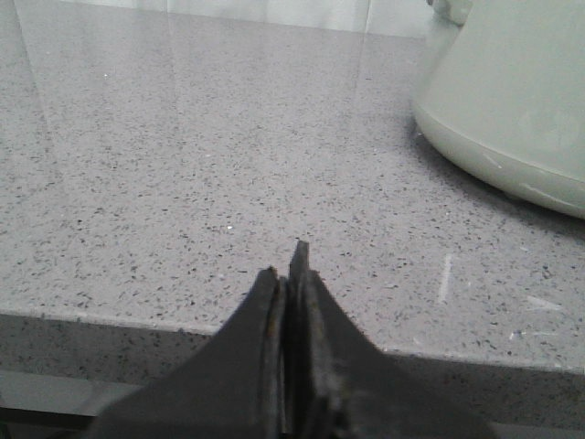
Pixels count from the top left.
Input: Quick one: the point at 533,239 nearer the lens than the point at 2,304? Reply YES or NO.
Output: NO
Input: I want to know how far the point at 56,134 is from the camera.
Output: 31.4 cm
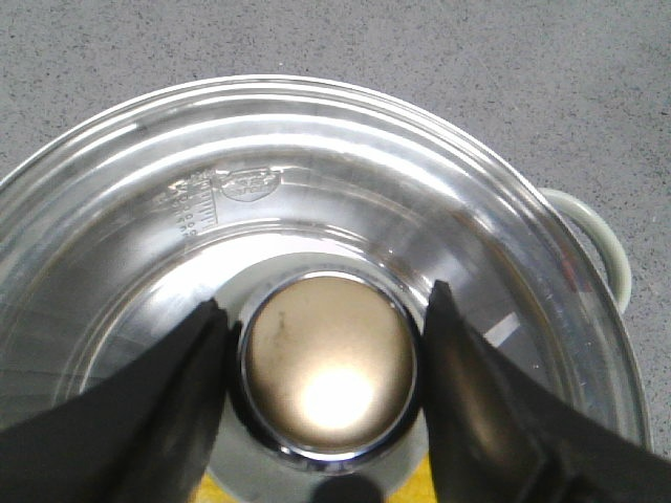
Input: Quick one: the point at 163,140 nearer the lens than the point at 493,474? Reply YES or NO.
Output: NO
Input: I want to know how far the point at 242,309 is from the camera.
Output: 11.2 cm
